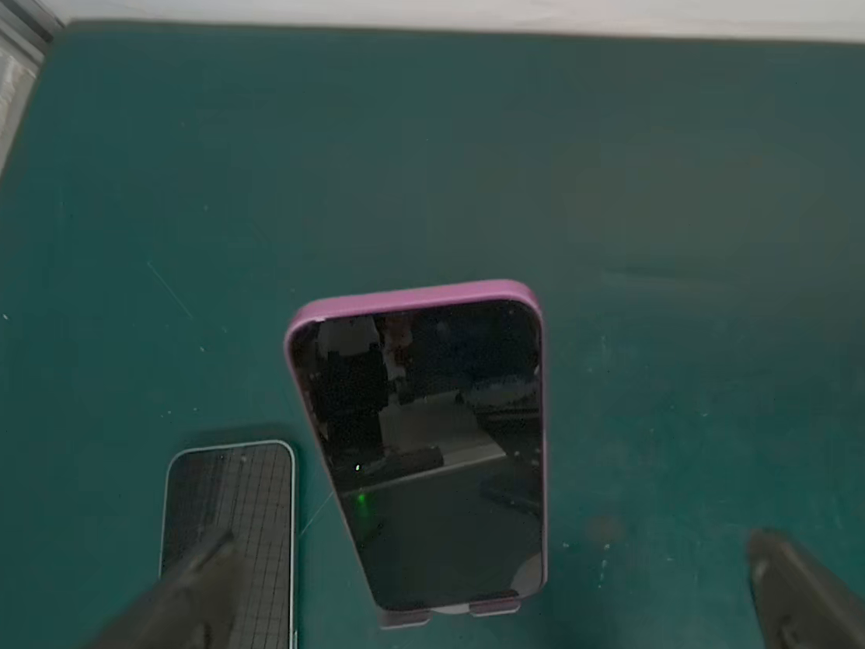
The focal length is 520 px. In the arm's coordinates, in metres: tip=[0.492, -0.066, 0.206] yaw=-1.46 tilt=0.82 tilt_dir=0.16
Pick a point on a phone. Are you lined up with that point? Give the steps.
Phone: pixel (416, 368)
Going straight down, the gripper lands at: (501, 520)
Gap right in the image ≈ -0.023 m
Gap up in the image ≈ 0.042 m
Image right, in the arm's axes = (cos(yaw), sin(yaw)) = (cos(-1.46), sin(-1.46)) = (0.111, -0.994)
Image up, in the arm's axes = (-sin(yaw), cos(yaw)) = (0.994, 0.111)
Move = gap right * image right + gap up * image up = -0.023 * (0.111, -0.994) + 0.042 * (0.994, 0.111) = (0.039, 0.028) m
Goal = tip + move = (0.492, -0.066) + (0.039, 0.028) = (0.531, -0.038) m
Distance to move = sqrt(0.039^2 + 0.028^2) = 0.048 m
Lined up (within 0.02 m)? 0.048 >= 0.02, so no
